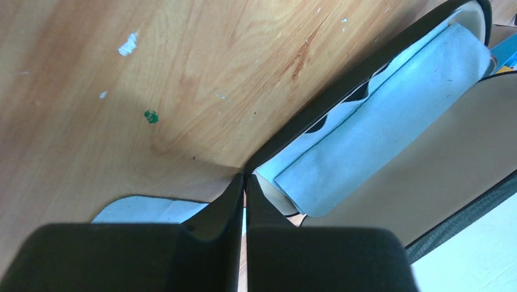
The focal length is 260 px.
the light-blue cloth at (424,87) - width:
0.03 m.
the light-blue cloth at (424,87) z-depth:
0.15 m.
